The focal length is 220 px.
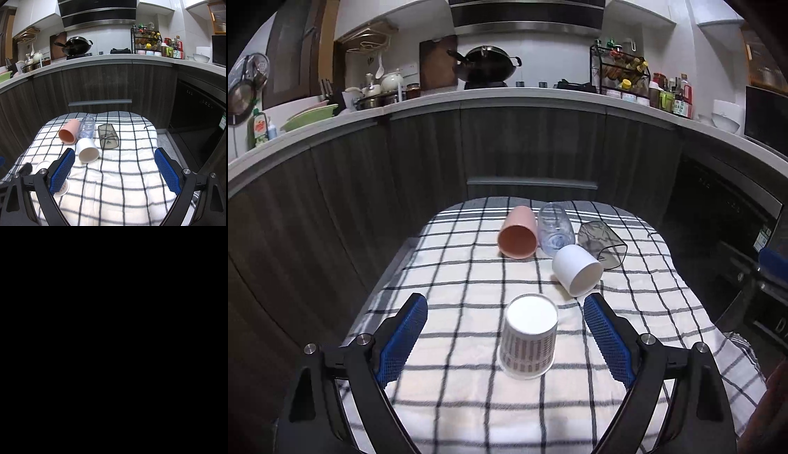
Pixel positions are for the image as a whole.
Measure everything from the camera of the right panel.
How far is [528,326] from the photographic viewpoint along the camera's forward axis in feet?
0.600

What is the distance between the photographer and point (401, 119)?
2.538 feet

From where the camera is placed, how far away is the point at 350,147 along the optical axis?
2.010 feet

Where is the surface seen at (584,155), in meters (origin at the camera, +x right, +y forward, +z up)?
(0.335, 0.818, 0.345)

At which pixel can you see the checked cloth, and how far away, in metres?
(455, 279), 0.360 metres

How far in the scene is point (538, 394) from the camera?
0.650 feet

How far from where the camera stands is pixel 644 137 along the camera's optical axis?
718mm

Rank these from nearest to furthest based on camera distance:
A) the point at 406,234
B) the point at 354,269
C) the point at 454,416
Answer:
the point at 454,416, the point at 354,269, the point at 406,234

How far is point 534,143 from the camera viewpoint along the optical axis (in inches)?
32.09

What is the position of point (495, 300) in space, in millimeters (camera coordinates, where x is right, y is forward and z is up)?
(-14, 324, -98)

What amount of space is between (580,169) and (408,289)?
81.1 cm

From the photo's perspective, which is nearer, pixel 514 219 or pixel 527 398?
pixel 527 398

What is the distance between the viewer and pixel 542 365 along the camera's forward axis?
21.2cm

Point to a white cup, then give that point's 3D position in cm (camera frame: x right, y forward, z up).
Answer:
(578, 270), at (10.4, 29.2, -4.7)

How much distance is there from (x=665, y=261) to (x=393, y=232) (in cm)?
111.8

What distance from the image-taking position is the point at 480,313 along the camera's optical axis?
302mm

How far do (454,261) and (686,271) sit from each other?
944mm

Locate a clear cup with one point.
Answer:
(555, 228)

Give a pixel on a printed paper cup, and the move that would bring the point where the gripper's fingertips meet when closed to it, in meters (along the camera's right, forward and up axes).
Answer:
(529, 336), offset (0.021, 0.048, -0.055)

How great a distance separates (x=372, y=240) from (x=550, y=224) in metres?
0.787

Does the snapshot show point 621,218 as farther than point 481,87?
No

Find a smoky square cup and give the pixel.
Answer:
(602, 241)

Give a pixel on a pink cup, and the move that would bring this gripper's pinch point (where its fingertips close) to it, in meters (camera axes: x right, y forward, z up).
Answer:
(518,232), offset (0.025, 0.276, 0.045)
